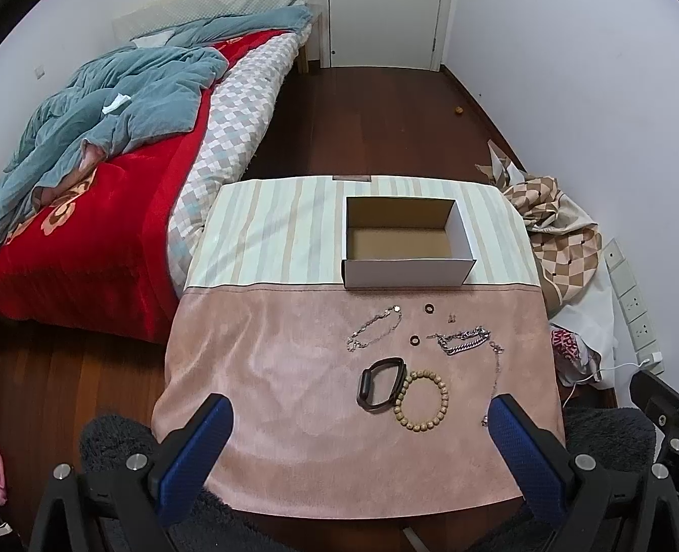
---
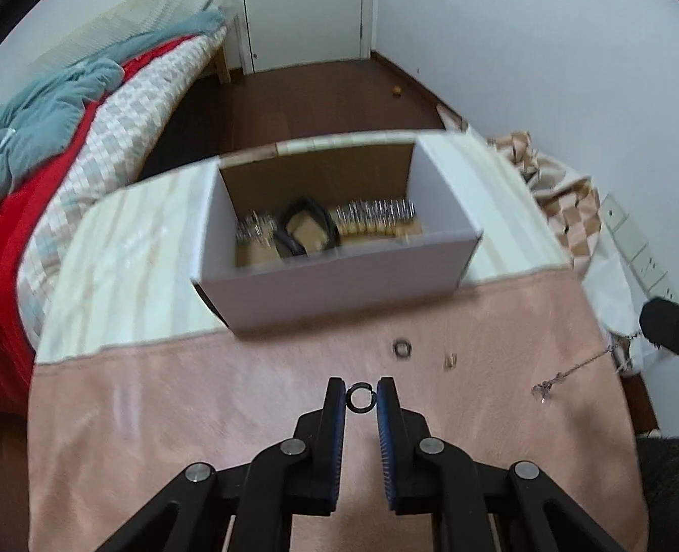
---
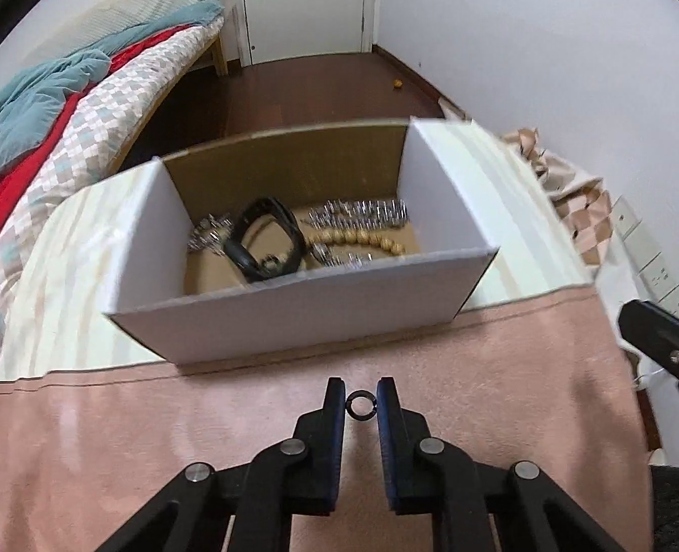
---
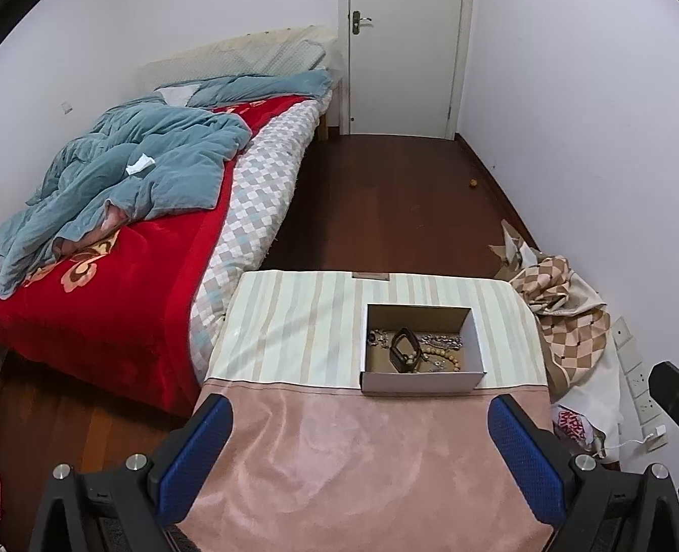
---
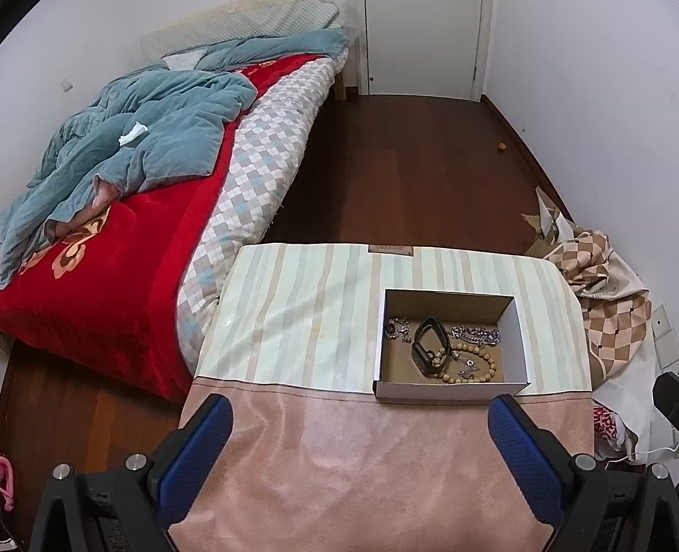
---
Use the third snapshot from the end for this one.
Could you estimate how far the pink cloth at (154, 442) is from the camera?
~5.5 inches

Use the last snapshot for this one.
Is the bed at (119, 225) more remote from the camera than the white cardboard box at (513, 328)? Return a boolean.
true

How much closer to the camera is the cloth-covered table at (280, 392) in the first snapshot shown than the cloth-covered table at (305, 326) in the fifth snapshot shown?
2.4 inches

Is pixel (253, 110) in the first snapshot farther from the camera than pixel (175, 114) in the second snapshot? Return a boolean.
false

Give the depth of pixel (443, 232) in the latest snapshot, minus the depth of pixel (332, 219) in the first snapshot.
24.3 inches

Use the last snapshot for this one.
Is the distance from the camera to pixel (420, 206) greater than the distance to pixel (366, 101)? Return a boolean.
false

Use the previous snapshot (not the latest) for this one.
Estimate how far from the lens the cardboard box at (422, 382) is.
~16.1 inches

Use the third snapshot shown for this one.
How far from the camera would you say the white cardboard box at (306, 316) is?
~5.5 inches

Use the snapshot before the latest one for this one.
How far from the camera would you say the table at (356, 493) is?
~13.3 inches

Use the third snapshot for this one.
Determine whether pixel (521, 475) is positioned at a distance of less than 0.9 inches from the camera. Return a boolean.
false

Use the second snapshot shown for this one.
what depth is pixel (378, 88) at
~60.6 inches

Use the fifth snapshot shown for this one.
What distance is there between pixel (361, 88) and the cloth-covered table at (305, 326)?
~86.3 inches

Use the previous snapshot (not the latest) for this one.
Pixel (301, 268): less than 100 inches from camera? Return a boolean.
true

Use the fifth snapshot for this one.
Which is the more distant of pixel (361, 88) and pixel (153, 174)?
pixel (361, 88)

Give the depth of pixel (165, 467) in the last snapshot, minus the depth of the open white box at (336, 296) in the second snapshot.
-5.6 inches

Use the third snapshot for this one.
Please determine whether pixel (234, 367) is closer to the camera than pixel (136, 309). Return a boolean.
false

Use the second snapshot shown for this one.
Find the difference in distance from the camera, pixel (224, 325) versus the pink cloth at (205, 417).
~1.6 inches

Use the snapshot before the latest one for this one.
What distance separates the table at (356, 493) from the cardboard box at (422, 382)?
~7.2 inches

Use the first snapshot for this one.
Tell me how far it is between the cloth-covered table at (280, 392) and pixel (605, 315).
~35.4 inches

